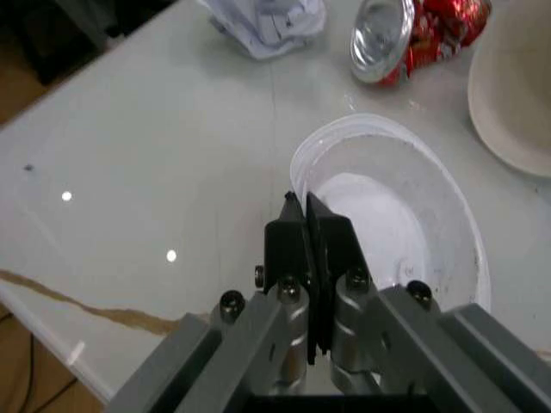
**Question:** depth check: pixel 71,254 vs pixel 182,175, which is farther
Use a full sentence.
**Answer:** From the camera's viewpoint, the farther of pixel 71,254 and pixel 182,175 is pixel 182,175.

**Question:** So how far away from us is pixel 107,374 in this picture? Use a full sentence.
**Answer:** The distance from the camera to pixel 107,374 is 0.12m.

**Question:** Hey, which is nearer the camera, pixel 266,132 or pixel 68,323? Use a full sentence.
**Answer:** Of pixel 266,132 and pixel 68,323, nearest the camera position is pixel 68,323.

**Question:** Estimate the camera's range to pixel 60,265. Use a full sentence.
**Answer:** Relative to the camera, pixel 60,265 sits at a depth of 0.15m.

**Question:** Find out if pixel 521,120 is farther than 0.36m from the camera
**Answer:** No.

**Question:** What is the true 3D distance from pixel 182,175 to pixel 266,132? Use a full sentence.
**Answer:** Taking depth into account, pixel 182,175 and pixel 266,132 are 0.06m apart.

